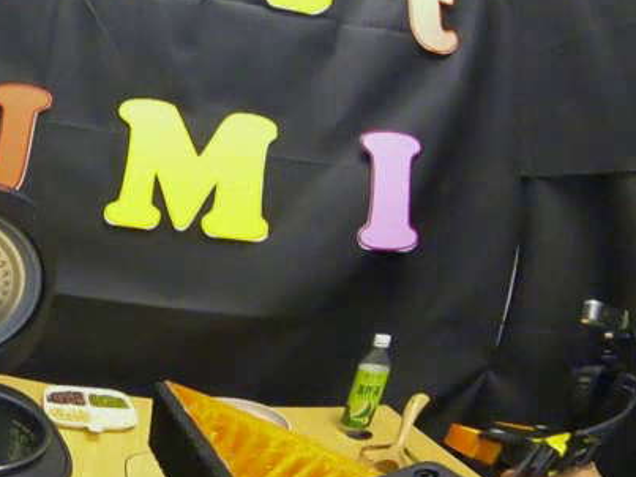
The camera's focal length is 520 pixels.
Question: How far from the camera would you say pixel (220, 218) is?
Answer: 97.3 centimetres.

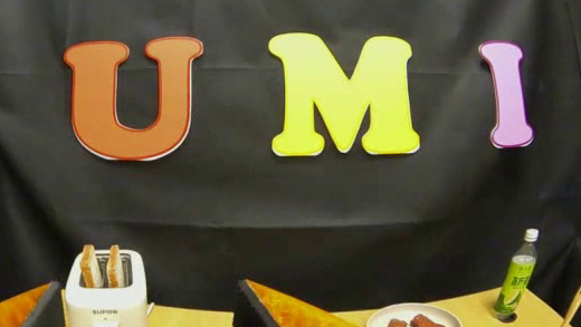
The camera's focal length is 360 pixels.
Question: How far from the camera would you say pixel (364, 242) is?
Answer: 76.6 centimetres.

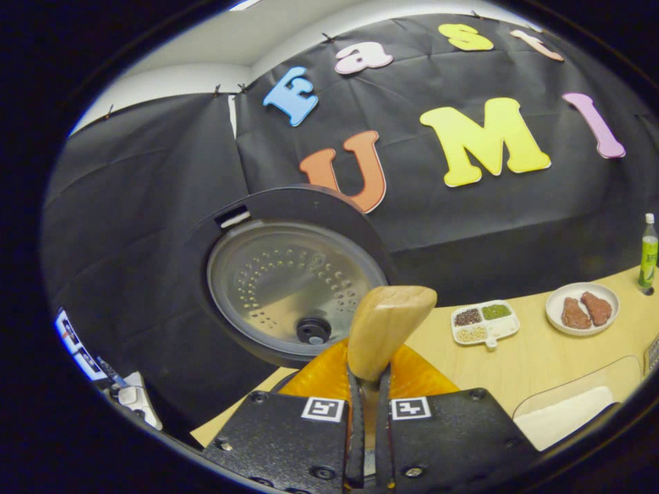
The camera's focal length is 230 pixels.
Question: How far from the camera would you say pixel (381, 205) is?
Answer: 68.8 centimetres.

